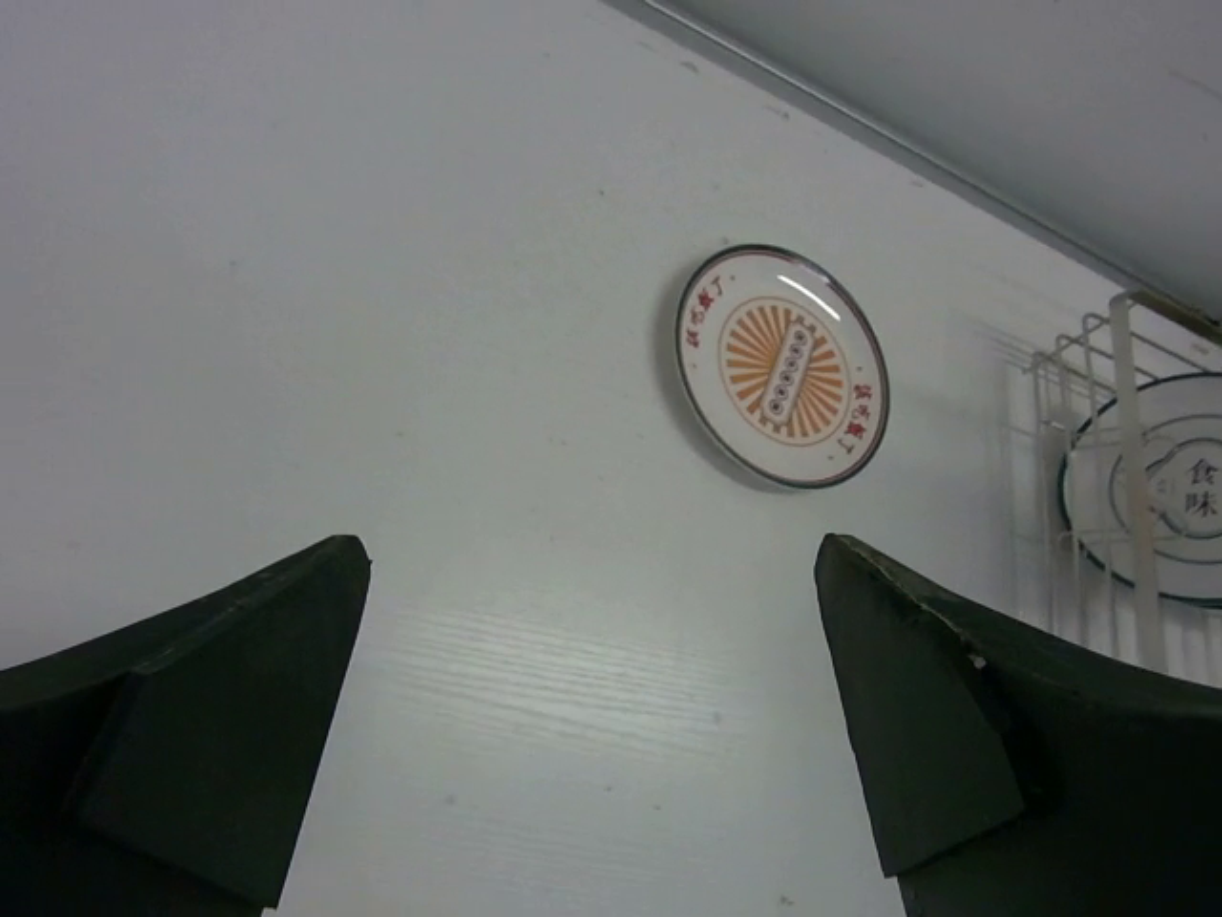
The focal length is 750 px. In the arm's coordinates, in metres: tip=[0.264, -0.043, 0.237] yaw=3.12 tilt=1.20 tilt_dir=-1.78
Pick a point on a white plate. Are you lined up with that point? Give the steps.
White plate: at (783, 371)
Where the gripper would land if it went straight down: (392, 626)
Error right in the picture ≈ 0.242 m
Error up in the picture ≈ 0.174 m
Picture right, in the arm's axes = (cos(yaw), sin(yaw)) = (cos(3.12), sin(3.12)) = (-1.000, 0.022)
Picture up, in the arm's axes = (-sin(yaw), cos(yaw)) = (-0.022, -1.000)
Move = error right × picture right + error up × picture up = 0.242 × (-1.000, 0.022) + 0.174 × (-0.022, -1.000) = (-0.246, -0.169) m
New position = tip + move = (0.264, -0.043) + (-0.246, -0.169) = (0.018, -0.212) m
Length of the move = √((-0.246)² + (-0.169)²) = 0.298 m
Lined up (within 0.02 m)? 0.298 ≥ 0.02, so no
